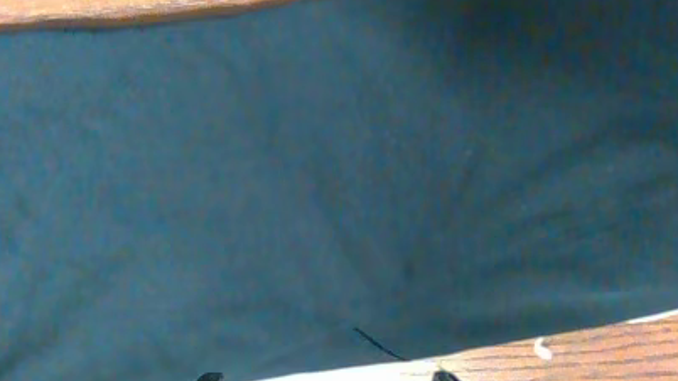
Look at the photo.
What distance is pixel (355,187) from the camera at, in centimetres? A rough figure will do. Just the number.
21
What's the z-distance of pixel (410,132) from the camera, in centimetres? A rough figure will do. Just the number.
21
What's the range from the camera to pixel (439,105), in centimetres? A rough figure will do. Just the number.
20
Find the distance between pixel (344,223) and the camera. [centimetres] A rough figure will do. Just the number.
21
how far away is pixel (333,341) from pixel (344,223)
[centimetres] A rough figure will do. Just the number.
5
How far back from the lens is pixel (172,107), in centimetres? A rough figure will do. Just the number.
21
